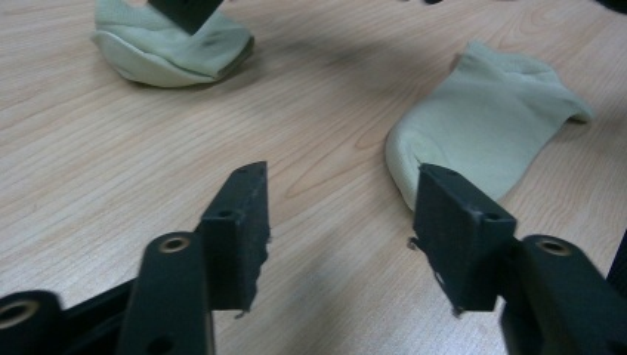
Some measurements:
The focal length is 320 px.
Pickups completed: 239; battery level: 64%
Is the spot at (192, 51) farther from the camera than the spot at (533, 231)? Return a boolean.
true
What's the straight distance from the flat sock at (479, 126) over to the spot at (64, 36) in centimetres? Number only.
26.7
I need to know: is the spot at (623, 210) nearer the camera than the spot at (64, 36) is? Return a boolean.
true
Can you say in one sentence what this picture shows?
A black gripper is held over a light wood-grain surface with two pale grey-green socks lying on it.
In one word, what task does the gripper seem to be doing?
Grasping
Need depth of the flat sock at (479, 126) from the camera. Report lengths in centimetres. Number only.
19.5
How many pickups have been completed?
239 pickups
